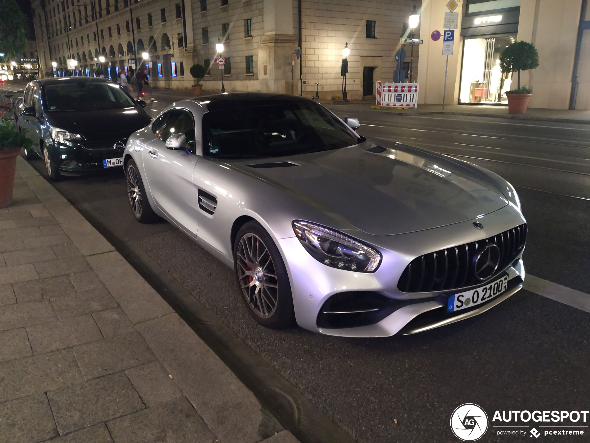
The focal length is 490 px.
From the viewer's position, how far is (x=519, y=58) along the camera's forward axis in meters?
19.9

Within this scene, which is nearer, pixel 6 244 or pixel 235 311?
pixel 235 311

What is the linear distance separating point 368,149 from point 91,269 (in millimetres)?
2683

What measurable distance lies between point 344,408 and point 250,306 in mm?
1115

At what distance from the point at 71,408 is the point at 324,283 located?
4.84ft

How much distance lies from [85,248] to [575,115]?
1912 centimetres

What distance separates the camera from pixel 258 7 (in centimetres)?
3619

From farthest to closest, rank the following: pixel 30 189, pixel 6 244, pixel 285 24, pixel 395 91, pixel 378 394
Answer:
pixel 285 24 > pixel 395 91 > pixel 30 189 > pixel 6 244 > pixel 378 394

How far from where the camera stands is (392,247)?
2.75m

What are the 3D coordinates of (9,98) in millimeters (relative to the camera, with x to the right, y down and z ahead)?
(-10093, -4331, 17406)

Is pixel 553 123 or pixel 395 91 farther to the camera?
pixel 395 91

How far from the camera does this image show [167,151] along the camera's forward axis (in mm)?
4715

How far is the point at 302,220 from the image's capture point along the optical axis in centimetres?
295

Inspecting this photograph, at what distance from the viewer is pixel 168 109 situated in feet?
17.1

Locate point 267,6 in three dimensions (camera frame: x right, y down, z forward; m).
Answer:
(-1.92, -15.20, 34.91)

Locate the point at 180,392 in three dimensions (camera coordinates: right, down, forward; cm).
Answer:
(-62, 92, 266)

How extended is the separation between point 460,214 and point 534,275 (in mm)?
1480

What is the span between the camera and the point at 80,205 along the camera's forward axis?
689cm

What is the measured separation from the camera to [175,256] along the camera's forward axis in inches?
190

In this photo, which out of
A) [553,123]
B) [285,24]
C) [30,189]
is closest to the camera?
[30,189]

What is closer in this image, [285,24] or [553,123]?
[553,123]

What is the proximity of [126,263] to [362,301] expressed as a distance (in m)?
2.50

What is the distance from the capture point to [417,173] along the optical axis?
371 cm
